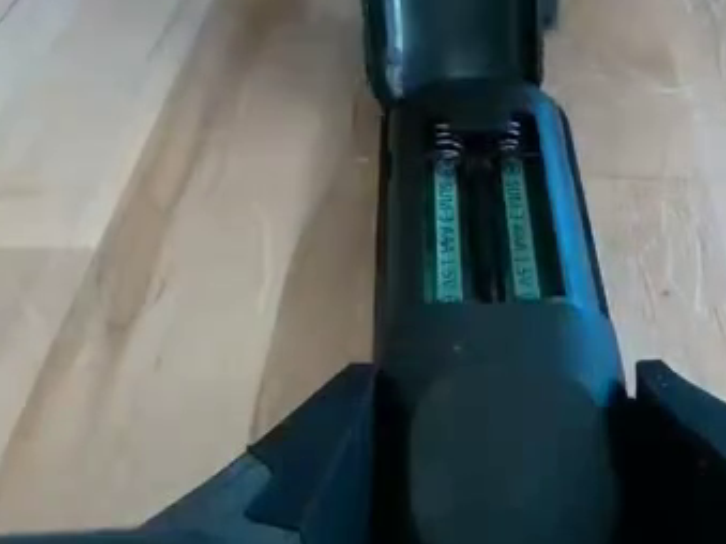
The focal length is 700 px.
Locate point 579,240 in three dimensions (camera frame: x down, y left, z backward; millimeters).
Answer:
(-5, -36, -112)

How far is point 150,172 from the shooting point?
0.538 ft

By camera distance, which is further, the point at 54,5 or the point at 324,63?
the point at 54,5

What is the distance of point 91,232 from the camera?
155 mm

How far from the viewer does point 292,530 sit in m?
0.063

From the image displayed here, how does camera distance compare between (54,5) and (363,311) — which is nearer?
(363,311)

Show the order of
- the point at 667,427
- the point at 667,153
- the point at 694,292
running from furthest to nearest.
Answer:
the point at 667,153 → the point at 694,292 → the point at 667,427

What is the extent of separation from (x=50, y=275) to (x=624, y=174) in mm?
121

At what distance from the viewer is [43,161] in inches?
6.72

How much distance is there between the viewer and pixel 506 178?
11.9cm

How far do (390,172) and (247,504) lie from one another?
3.01 inches

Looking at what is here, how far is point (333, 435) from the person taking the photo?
3.19 inches

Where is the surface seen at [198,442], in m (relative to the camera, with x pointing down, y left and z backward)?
(0.029, 0.027, -0.122)

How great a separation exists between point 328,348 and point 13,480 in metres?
0.056

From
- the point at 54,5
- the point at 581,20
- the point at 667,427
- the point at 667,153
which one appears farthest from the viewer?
the point at 54,5

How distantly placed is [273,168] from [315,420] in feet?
0.281

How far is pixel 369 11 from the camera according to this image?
0.487 feet

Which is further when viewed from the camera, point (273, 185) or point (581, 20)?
point (581, 20)

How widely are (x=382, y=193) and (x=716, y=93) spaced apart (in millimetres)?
88

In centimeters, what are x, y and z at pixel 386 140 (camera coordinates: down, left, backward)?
(-2.6, -0.5, -13.9)

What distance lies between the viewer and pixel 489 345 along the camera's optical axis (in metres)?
0.098

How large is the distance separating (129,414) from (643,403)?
0.087m

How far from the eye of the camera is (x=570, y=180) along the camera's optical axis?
121 millimetres
